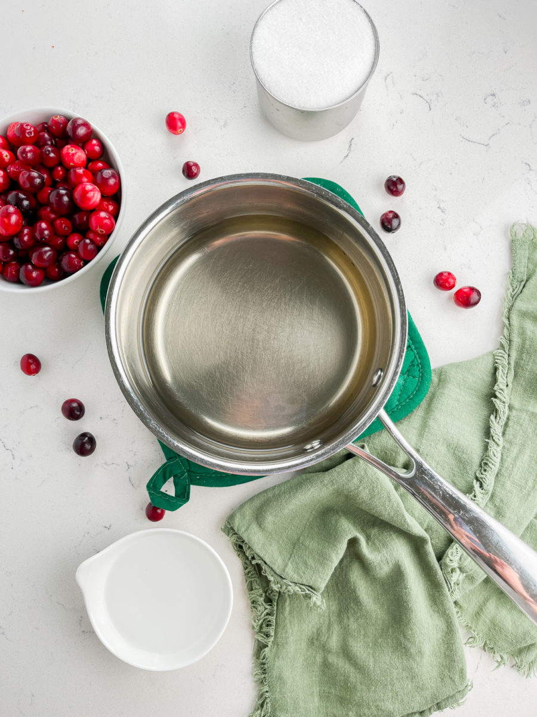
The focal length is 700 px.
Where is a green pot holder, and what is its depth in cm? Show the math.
Location: (215, 478)
Edges: (149, 484), (418, 334)
Span in the image = √((418 − 149)² + (484 − 334)²) = 308 px
True span ≈ 18.1 cm
Depth = focal length × true span / span in the image = 700 × 18.1 / 308 = 41.1 cm
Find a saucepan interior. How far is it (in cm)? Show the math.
Location: (256, 322)
Edges: (129, 243), (380, 406)
Span in the image = √((380 − 129)² + (406 − 243)²) = 299 px
True span ≈ 17.4 cm
Depth = focal length × true span / span in the image = 700 × 17.4 / 299 = 40.7 cm
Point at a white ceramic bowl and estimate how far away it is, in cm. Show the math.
Location: (157, 598)
Edges: (76, 579), (230, 613)
Span in the image = √((230 − 76)² + (613 − 579)²) = 158 px
True span ≈ 9.2 cm
Depth = focal length × true span / span in the image = 700 × 9.2 / 158 = 40.8 cm
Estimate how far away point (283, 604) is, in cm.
42.2
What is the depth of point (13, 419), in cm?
42.2
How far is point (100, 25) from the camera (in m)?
0.430
